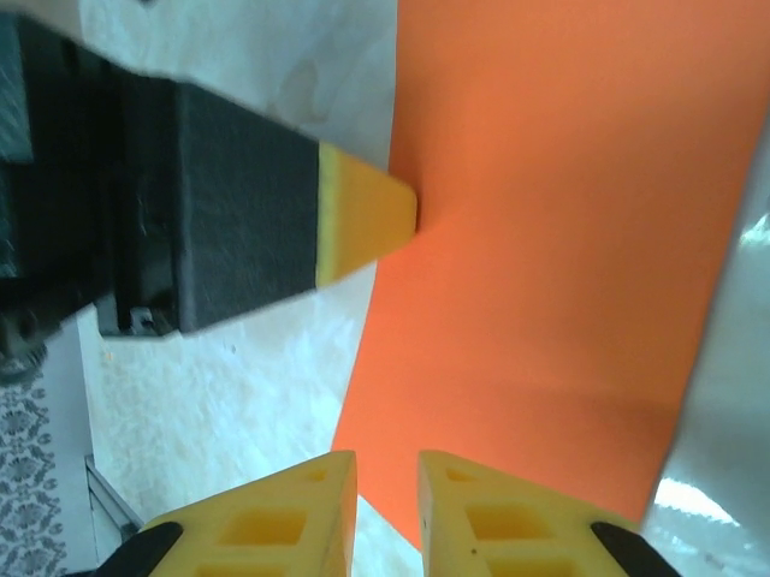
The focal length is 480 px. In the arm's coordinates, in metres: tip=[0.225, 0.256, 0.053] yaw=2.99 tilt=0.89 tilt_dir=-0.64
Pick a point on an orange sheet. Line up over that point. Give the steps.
Orange sheet: pixel (575, 135)
Spot straight below the gripper: (513, 418)
Gap right in the image ≈ 0.016 m
Gap up in the image ≈ 0.069 m
Image right, in the arm's axes = (cos(yaw), sin(yaw)) = (cos(2.99), sin(2.99)) = (-0.989, 0.151)
Image up, in the arm's axes = (-sin(yaw), cos(yaw)) = (-0.151, -0.989)
Move = gap right × image right + gap up × image up = 0.016 × (-0.989, 0.151) + 0.069 × (-0.151, -0.989) = (-0.026, -0.066) m
Target = tip + move = (0.225, 0.256) + (-0.026, -0.066) = (0.199, 0.190) m
Length of the move = √((-0.026)² + (-0.066)²) = 0.071 m
Lined up to begin with (within 0.02 m)? 0.071 ≥ 0.02, so no
